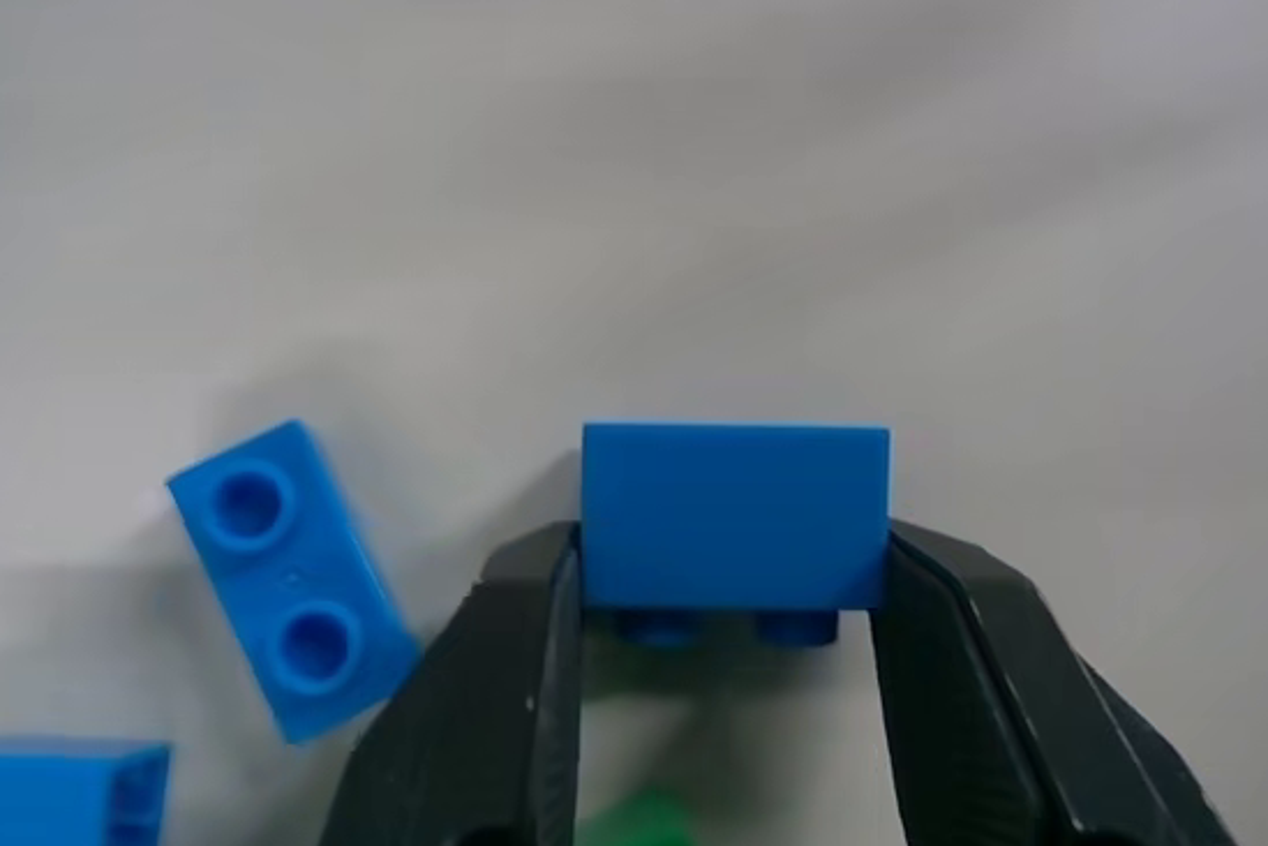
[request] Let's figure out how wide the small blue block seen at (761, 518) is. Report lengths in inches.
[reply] About 0.8 inches, judging by the image.
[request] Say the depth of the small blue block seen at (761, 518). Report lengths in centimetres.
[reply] Estimated at 9.6 centimetres.
